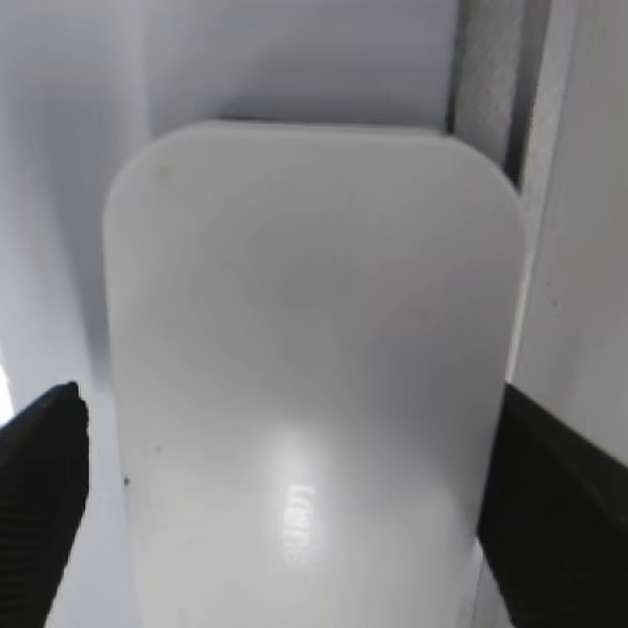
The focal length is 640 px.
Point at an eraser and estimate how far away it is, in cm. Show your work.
Pixel: (310, 355)
Edge pixels: (113, 374), (504, 374)
Apparent size = 504 − 113 = 391 px
Real size ≈ 6.1 cm
Distance from the camera = focal length × real size / apparent size = 640 × 6.1 / 391 = 10.0 cm
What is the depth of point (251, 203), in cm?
9.1
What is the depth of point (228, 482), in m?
0.108
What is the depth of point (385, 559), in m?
0.112
